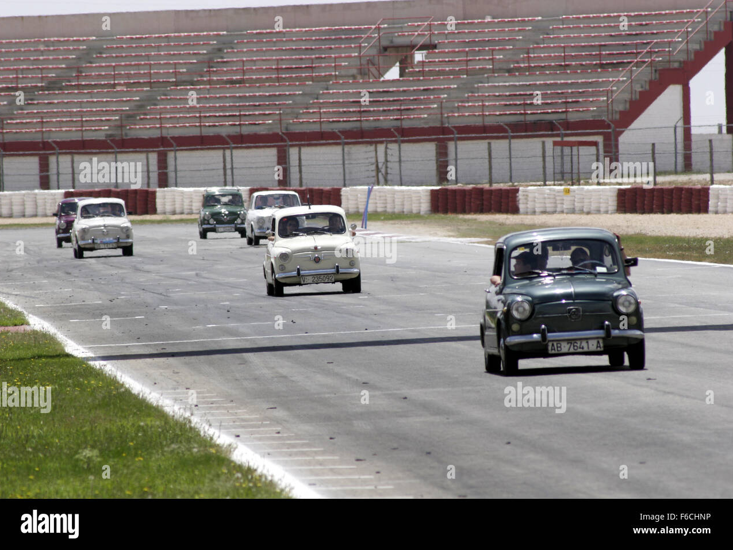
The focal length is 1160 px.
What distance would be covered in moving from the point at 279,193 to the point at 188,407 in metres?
24.2

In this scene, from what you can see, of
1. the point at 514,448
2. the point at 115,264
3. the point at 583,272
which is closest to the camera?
the point at 514,448

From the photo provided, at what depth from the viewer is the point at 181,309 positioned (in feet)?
66.0

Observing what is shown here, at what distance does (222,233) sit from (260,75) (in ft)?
69.9

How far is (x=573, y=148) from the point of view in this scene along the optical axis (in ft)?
175

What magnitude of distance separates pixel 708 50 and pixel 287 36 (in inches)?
898

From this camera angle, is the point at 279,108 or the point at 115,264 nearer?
the point at 115,264

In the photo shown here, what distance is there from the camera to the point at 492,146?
181ft

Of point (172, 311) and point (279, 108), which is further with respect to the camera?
point (279, 108)

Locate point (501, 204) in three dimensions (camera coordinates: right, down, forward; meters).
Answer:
(5.13, -2.67, 44.00)

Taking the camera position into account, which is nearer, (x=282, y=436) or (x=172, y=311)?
(x=282, y=436)

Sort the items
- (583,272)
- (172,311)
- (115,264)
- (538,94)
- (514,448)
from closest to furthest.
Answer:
(514,448), (583,272), (172,311), (115,264), (538,94)

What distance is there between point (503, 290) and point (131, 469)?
504 cm

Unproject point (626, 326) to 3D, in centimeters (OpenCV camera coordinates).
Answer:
(260, 52, 1162)

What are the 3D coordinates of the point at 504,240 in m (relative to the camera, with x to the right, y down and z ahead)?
(1.52, -0.38, 12.81)

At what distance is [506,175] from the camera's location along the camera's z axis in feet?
179

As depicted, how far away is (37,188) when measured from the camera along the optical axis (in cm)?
5958

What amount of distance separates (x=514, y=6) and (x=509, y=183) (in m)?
16.9

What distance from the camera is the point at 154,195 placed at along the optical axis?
54305 mm

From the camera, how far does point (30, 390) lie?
12.0 m

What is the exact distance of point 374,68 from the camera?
63438 millimetres

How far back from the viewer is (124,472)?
8319mm

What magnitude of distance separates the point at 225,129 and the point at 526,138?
51.0 feet
